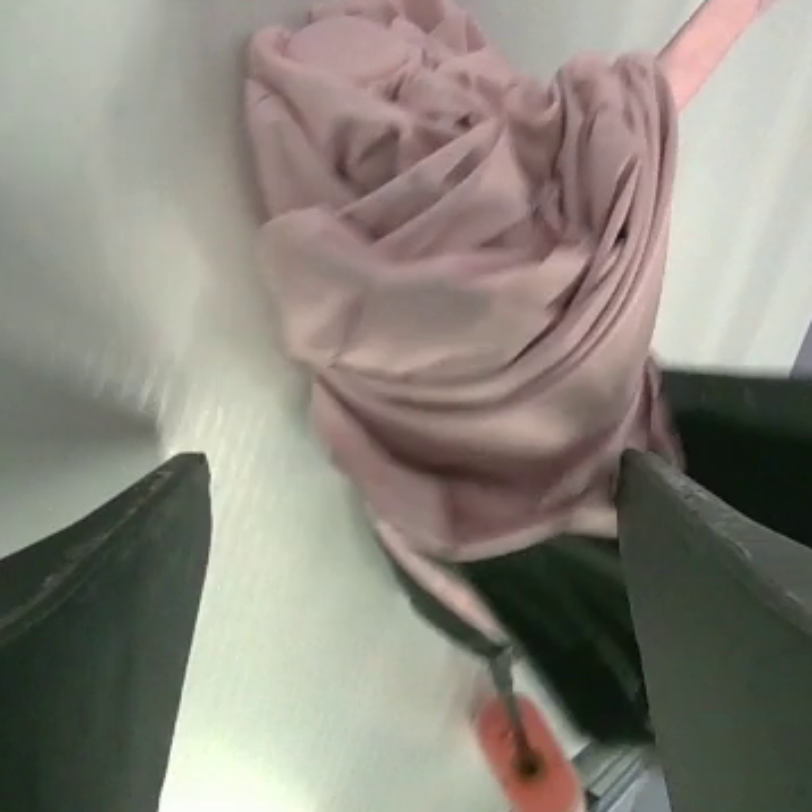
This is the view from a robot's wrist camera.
To be in line with the umbrella at x=461, y=275, the fingertips should slide 8 millimeters right.
The forward offset of the umbrella at x=461, y=275 from the gripper's fingertips along the gripper's pointing direction is 15 millimeters.
